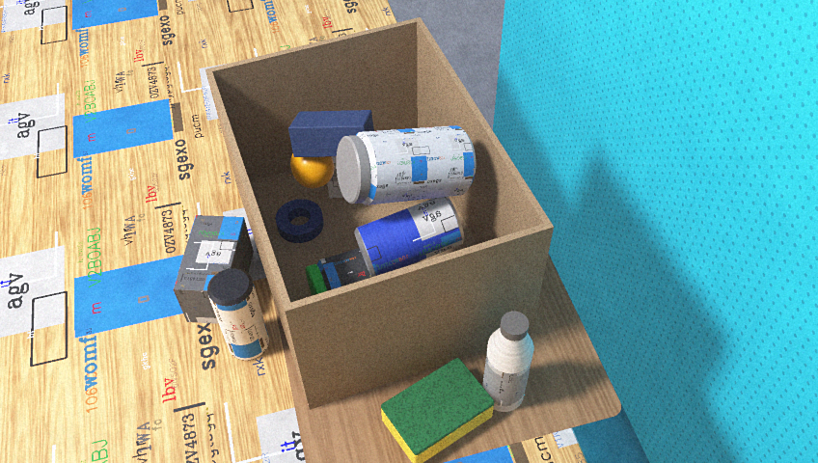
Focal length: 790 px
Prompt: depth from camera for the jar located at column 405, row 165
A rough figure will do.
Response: Roughly 88 centimetres.

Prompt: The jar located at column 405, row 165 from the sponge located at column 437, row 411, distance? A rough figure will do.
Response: Roughly 29 centimetres.

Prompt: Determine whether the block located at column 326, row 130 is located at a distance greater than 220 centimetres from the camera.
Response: No.

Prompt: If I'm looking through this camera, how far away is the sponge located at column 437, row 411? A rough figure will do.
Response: Roughly 91 centimetres.

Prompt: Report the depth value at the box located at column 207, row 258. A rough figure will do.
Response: Roughly 101 centimetres.

